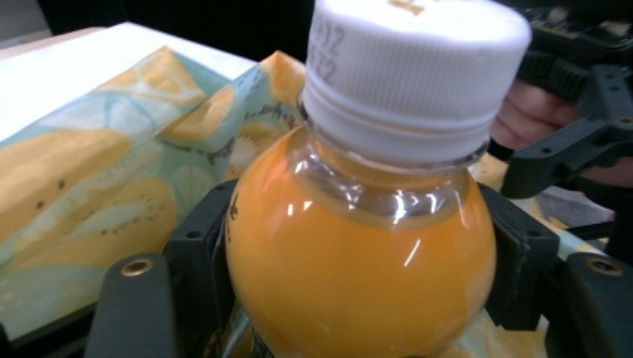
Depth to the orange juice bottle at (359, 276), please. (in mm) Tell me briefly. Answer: The camera is separated from the orange juice bottle at (359, 276) by 58 millimetres.
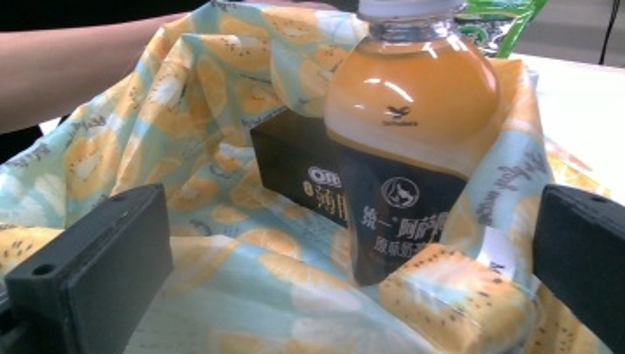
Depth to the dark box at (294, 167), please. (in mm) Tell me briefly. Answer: The camera is separated from the dark box at (294, 167) by 257 millimetres.
